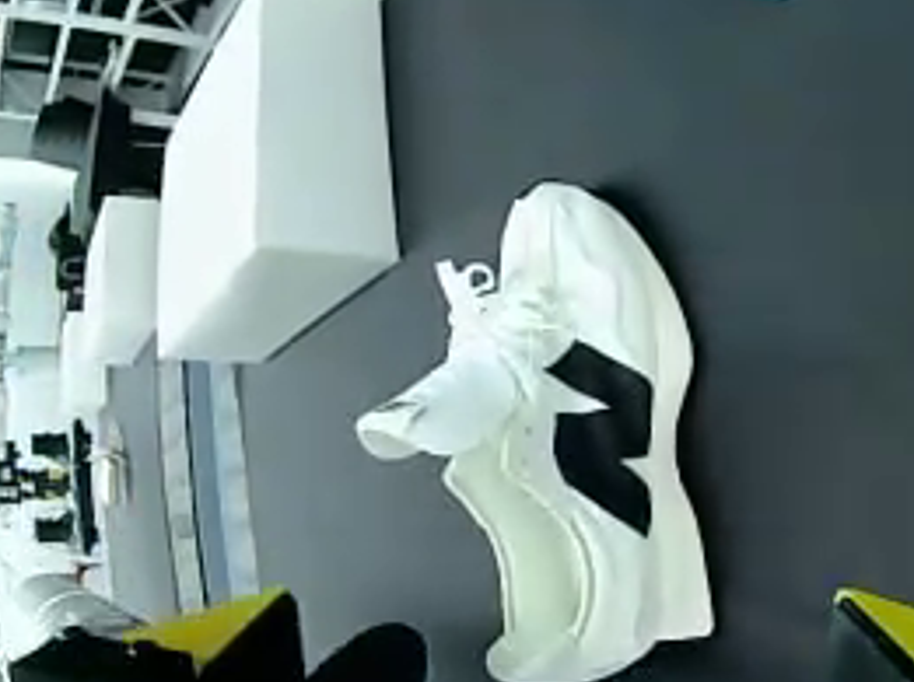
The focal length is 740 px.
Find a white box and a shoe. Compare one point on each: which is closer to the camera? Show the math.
White box: at (278, 225), depth ≈ 56.8 cm
Shoe: at (551, 403), depth ≈ 37.4 cm
Comparison: 37.4 < 56.8
Closer to the camera: shoe
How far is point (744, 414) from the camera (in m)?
0.385
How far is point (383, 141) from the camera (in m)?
0.670
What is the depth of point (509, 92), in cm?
54.6
